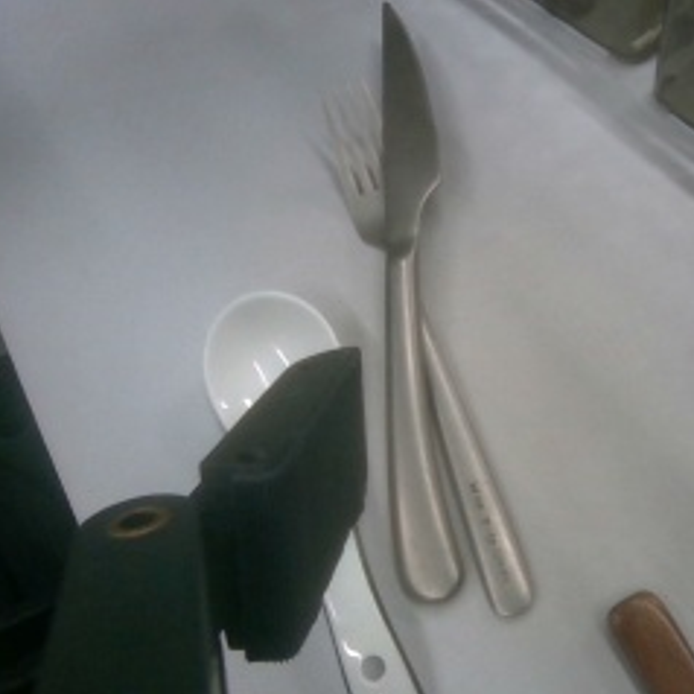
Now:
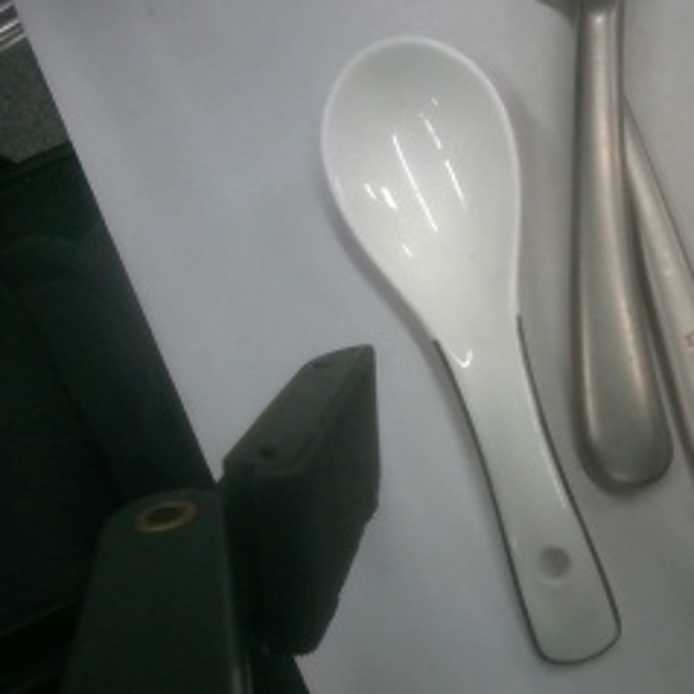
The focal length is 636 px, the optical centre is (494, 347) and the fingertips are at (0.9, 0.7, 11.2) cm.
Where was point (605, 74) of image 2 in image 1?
[407, 284]
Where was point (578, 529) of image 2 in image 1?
[391, 641]
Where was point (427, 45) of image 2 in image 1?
[279, 297]
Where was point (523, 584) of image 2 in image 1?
[352, 687]
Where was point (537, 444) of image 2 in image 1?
[360, 578]
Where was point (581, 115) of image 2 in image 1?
[390, 314]
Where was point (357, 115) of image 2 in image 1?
[229, 347]
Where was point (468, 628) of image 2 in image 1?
out of view
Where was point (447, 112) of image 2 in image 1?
[293, 340]
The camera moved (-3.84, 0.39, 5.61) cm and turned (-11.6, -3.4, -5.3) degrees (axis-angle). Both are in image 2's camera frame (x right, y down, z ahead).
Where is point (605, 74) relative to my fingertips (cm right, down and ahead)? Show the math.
Match in image 1: (407, 284)
Lens distortion: small
Corrected for the turn = (407, 284) rotated by (11.6, 3.4, 5.3) degrees = (455, 144)
Shift in x = 455 − 605 = -150 px
Pixels from centre = 455 − 494 = -39 px
Depth = (focal length × move right − pixels from centre × move ahead) / shift = (636 × (-3.84) − (-39) × 5.61) / (-150) = (-2442.24 − (-218.79)) / (-150) = -2223.45 / (-150) = 14.8 cm
Right of the camera = (x − centre x) × depth / focal length = (605 − 494) × 14.8 / 636 = 2.6 cm
Down from the camera = (y − centre y) × depth / focal length = (74 − 347) × 14.8 / 636 = -6.4 cm
Offset = (right, down, depth) − fingertips = (2.6, -6.4, 14.8) − (0.9, 0.7, 11.2) = (1.7, -7.1, 3.6) cm
Between the fingers? no
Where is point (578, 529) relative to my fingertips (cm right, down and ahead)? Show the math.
Match in image 1: (391, 641)
Lens distortion: small
Corrected for the turn = (391, 641) rotated by (11.6, 3.4, 5.3) degrees = (416, 487)
Shift in x = 416 − 578 = -162 px
Pixels from centre = 416 − 494 = -78 px
Depth = (focal length × move right − pixels from centre × move ahead) / shift = (636 × (-3.84) − (-78) × 5.61) / (-162) = (-2442.24 − (-437.58)) / (-162) = -2004.66 / (-162) = 12.4 cm
Right of the camera = (x − centre x) × depth / focal length = (578 − 494) × 12.4 / 636 = 1.6 cm
Down from the camera = (y − centre y) × depth / focal length = (529 − 347) × 12.4 / 636 = 3.5 cm
Offset = (right, down, depth) − fingertips = (1.6, 3.5, 12.4) − (0.9, 0.7, 11.2) = (0.7, 2.8, 1.2) cm
Between the fingers? no
